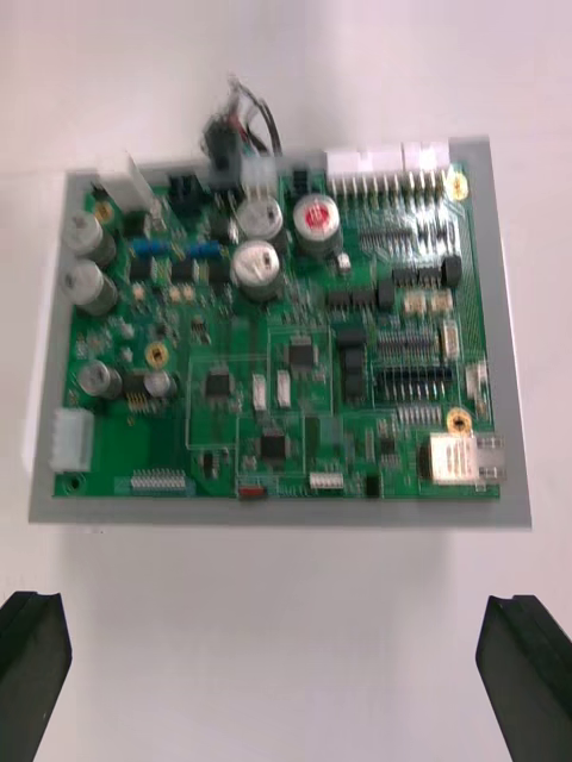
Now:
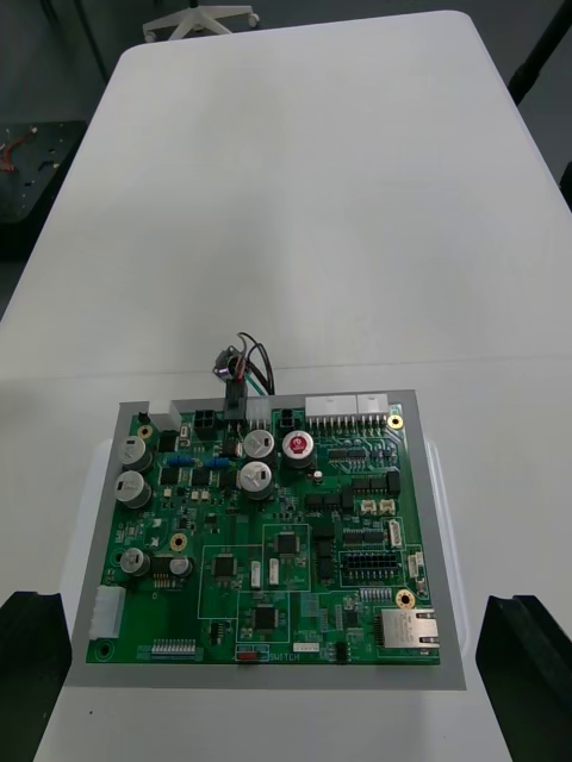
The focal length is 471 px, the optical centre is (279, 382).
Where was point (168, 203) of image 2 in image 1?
out of view
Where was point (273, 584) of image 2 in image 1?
[283, 404]
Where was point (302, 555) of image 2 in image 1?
[321, 368]
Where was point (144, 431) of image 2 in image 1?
[102, 211]
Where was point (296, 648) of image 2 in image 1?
[313, 481]
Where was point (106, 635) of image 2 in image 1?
[71, 466]
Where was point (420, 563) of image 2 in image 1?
[482, 377]
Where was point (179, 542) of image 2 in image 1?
[158, 355]
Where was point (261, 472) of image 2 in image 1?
[264, 256]
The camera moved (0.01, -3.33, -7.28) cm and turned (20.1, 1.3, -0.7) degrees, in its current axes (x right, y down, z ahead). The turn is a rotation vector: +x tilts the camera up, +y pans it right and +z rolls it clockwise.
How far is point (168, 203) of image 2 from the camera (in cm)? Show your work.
Match in image 1: out of view, so can't triangulate
Depth by eye ≈ 68.1 cm
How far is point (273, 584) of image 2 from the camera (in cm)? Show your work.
Match in image 1: (283, 404)
Lens distortion: small
Without the rotation = (283, 404) rotated by (-20.1, -1.3, 0.7) degrees = (271, 580)
Disparity in y = 580 - 584 = -4 px, too small to triangulate
Depth by eye ≈ 24.3 cm
